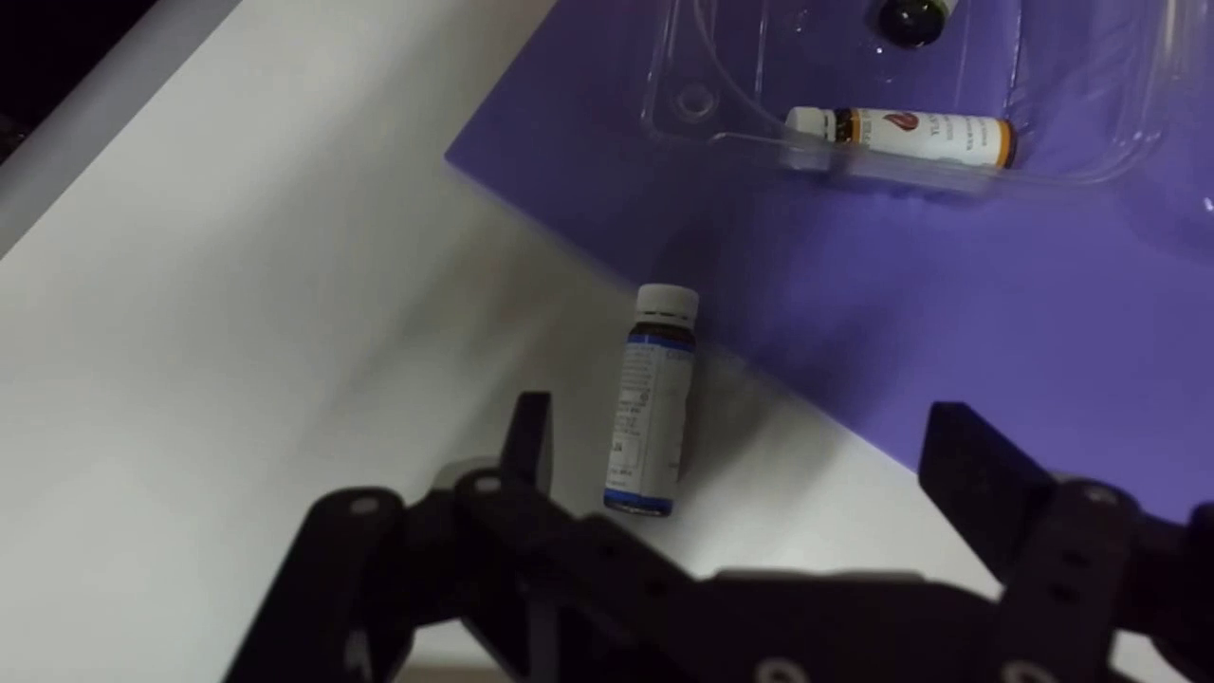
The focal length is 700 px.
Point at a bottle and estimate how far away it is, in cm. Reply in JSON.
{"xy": [650, 409], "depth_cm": 23.3}
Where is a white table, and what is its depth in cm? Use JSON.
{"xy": [238, 313], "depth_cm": 25.3}
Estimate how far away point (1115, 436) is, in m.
0.256
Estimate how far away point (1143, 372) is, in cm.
25.9
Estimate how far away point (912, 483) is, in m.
0.252
